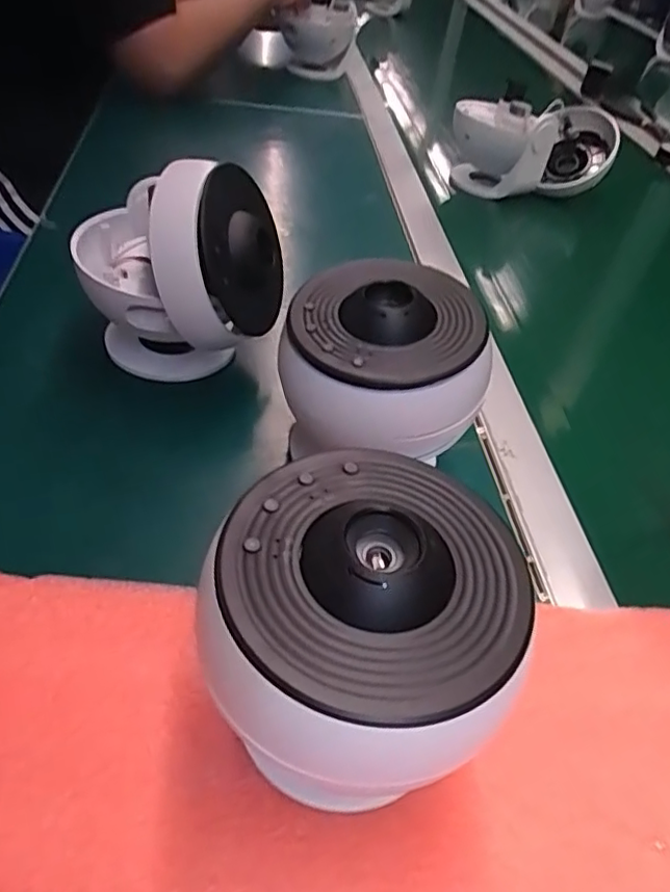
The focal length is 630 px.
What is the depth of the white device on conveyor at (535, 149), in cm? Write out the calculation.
Opposite edges: (455, 140), (620, 140)
Physical size: about 19.5 cm
Size in the image = 620 - 455 = 165 px
Distance = focal length * physical size / size in the image = 630 * 19.5 / 165 = 74.5 cm
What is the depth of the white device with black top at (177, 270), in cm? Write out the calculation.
Opposite edges: (179, 159), (179, 382)
Physical size: about 14.7 cm
Size in the image = 382 - 159 = 223 px
Distance = focal length * physical size / size in the image = 630 * 14.7 / 223 = 41.5 cm
